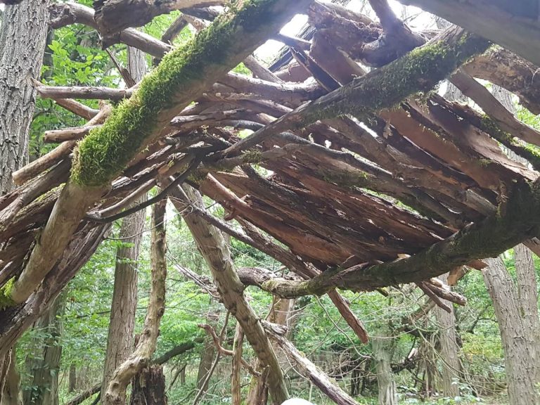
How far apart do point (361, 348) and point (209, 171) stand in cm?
890

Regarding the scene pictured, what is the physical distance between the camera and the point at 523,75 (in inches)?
40.9

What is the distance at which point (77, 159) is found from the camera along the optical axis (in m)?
1.28

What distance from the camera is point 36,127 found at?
5.09m

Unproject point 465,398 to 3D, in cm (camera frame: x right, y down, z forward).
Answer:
(328, 329, 677)

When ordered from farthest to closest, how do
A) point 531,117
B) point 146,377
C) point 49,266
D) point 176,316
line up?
point 176,316
point 531,117
point 146,377
point 49,266

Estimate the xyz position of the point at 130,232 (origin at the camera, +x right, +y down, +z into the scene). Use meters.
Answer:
(-1.94, 0.42, 5.61)

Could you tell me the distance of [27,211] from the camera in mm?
1563

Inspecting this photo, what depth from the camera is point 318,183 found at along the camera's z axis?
1561 mm

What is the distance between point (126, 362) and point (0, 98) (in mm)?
2339

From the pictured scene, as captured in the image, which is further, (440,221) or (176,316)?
(176,316)

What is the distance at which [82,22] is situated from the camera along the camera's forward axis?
1228mm

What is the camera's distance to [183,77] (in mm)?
972

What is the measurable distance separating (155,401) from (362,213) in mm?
2102

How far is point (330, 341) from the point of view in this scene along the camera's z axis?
9.22 meters

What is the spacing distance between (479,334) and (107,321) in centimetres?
842

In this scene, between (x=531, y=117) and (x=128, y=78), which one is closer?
(x=128, y=78)

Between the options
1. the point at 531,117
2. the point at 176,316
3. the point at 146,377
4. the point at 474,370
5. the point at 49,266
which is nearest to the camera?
the point at 49,266

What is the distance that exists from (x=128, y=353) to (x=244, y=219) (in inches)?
158

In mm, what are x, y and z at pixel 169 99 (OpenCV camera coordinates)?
(-255, -262, 1026)

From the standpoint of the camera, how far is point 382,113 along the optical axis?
3.62 ft

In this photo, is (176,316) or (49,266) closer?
(49,266)

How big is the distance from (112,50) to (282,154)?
231 inches
